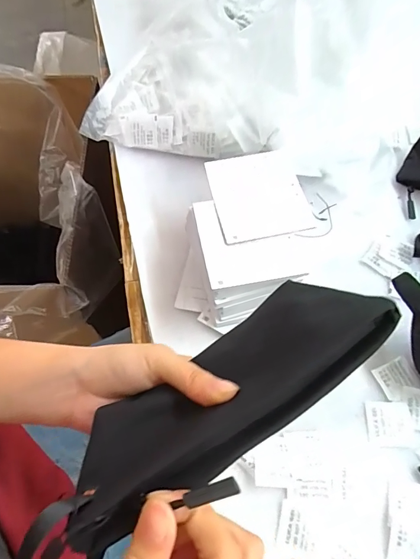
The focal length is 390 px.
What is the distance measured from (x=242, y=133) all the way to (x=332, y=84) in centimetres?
11.8

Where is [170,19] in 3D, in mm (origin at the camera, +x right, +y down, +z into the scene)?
(-63, -413, 621)

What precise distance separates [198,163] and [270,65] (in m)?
0.141

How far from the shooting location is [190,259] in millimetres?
451

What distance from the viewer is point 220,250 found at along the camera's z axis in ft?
1.205

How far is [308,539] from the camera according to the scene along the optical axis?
32.4 centimetres

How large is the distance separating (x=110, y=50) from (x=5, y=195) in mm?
538

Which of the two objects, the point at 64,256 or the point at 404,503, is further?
the point at 64,256

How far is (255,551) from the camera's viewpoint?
0.174 metres

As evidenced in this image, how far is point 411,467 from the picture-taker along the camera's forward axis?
1.173 feet

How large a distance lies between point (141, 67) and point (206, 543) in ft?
1.858

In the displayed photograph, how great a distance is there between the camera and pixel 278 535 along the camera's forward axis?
32.6 cm

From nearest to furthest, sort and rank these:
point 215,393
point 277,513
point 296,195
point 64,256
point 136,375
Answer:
point 215,393
point 136,375
point 277,513
point 296,195
point 64,256

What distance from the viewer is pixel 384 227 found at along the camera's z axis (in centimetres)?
48.2

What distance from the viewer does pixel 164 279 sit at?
439 mm

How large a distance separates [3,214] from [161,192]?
34.73 inches

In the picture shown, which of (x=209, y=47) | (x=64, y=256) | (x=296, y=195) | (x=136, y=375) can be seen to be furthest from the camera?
(x=64, y=256)

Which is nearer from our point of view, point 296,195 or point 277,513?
point 277,513

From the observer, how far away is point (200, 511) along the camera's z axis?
0.170 meters

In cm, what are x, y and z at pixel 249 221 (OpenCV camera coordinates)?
(3.9, -5.7, 38.4)

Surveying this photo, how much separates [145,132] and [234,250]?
240 mm

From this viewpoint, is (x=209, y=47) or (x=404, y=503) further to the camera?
(x=209, y=47)

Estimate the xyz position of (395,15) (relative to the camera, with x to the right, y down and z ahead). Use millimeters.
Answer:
(347, -495, 731)
